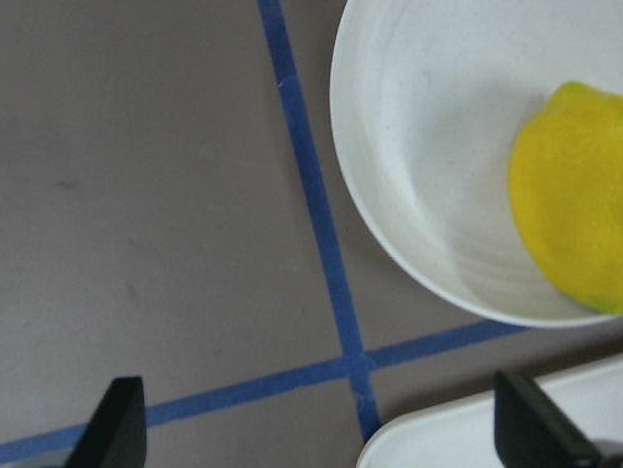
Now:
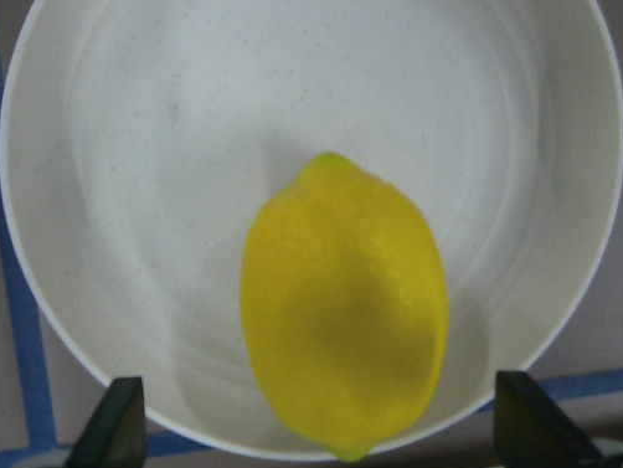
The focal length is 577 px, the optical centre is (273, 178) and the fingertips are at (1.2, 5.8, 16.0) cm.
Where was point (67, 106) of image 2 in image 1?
[356, 83]
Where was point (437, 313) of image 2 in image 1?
out of view
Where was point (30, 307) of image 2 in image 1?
[333, 245]
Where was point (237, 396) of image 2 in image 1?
[507, 289]
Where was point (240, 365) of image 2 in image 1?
[504, 266]
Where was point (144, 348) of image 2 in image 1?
[433, 259]
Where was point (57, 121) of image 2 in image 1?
[352, 95]
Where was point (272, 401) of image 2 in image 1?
[552, 277]
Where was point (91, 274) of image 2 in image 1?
[386, 208]
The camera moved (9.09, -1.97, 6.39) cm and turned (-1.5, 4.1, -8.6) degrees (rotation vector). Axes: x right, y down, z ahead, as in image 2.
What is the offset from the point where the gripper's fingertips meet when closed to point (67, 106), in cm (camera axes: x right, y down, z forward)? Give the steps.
In image 1: (356, 83)
Lens distortion: small
Without the rotation = (356, 83) rotated by (1.5, -4.1, 8.6) degrees = (329, 79)
Parallax in x = 329 − 67 = 262 px
Pixels from centre = 329 − 273 = 56 px
Depth = (focal length × move right − pixels from centre × move ahead) / parallax = (577 × 9.09 − 56 × 6.39) / 262 = (5244.93 − 357.84) / 262 = 4887.09 / 262 = 18.7 cm
Right of the camera = (x − centre x) × depth / focal length = (67 − 273) × 18.7 / 577 = -6.7 cm
Down from the camera = (y − centre y) × depth / focal length = (106 − 178) × 18.7 / 577 = -2.3 cm
From the fingertips = (right, down, depth) − fingertips = (-6.7, -2.3, 18.7) − (1.2, 5.8, 16.0) = (-7.9, -8.1, 2.7) cm
If I closed now, would that point be between the fingertips? no
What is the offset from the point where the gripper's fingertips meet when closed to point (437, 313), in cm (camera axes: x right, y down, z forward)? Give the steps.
In image 1: out of view, so can't triangulate
Depth ≈ 16.0 cm
Right of the camera = (x − centre x) × depth / focal length = (437 − 273) × 16.0 / 577 = 4.5 cm
Down from the camera = (y − centre y) × depth / focal length = (313 − 178) × 16.0 / 577 = 3.7 cm
From the fingertips = (right, down, depth) − fingertips = (4.5, 3.7, 16.0) − (1.2, 5.8, 16.0) = (3.3, -2.1, 0.0) cm
If I closed now, would that point be between the fingertips? no
